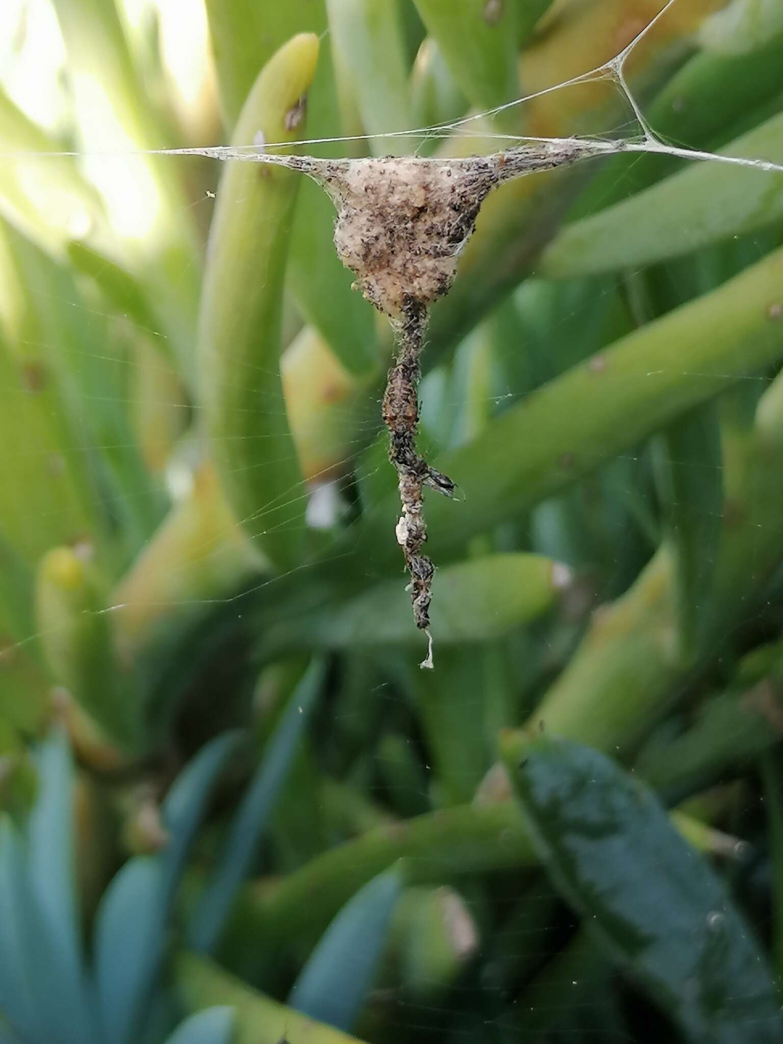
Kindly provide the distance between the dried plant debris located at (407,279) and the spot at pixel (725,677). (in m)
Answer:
Estimated: 0.080 meters.
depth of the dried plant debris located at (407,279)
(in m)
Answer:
Maybe 0.142 meters.
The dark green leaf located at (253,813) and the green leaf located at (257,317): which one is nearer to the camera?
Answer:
The green leaf.
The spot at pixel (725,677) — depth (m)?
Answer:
The depth is 0.176 meters.
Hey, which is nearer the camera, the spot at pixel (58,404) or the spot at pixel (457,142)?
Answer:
The spot at pixel (457,142) is closer to the camera.
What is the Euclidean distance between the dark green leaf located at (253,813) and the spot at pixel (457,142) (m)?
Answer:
About 0.102 meters apart.
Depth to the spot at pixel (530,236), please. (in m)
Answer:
Maybe 0.156 meters.
